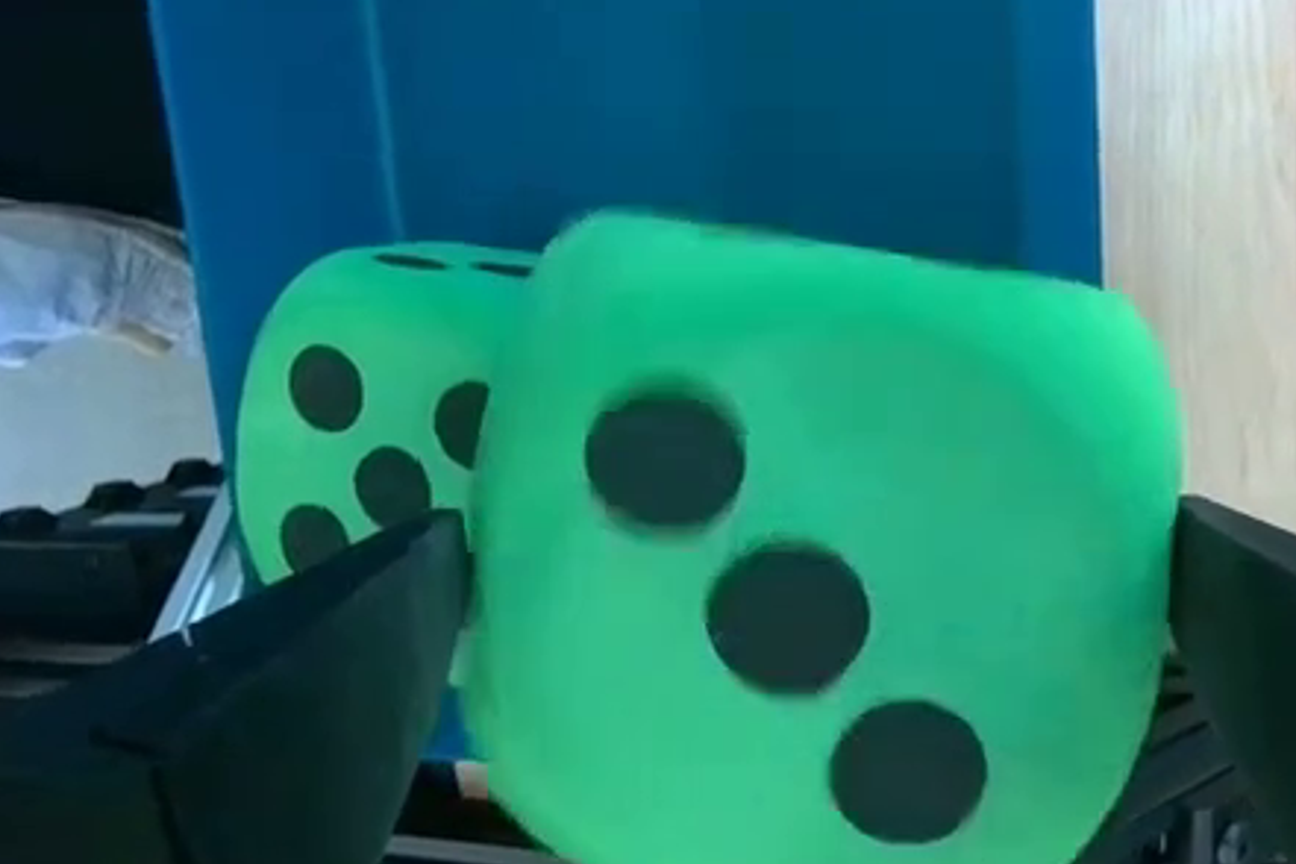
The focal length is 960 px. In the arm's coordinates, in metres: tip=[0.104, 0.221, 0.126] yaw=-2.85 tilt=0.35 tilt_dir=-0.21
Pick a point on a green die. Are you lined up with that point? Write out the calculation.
Green die: pixel (839, 609)
Going straight down, the gripper lands at: (834, 557)
Error right in the picture: about 0.003 m
Error up in the picture: about -0.001 m
Picture right, in the arm's axes = (cos(yaw), sin(yaw)) = (cos(-2.85), sin(-2.85)) = (-0.958, -0.287)
Picture up, in the arm's axes = (-sin(yaw), cos(yaw)) = (0.287, -0.958)
Move = error right * picture right + error up * picture up = 0.003 * (-0.958, -0.287) + (-0.001) * (0.287, -0.958) = (-0.003, 0.000) m
Goal = tip + move = (0.104, 0.221) + (-0.003, 0.000) = (0.101, 0.221) m
Length of the move = sqrt((-0.003)^2 + 0.000^2) = 0.003 m
Lined up (within 0.02 m)? 0.003 < 0.02, so yes
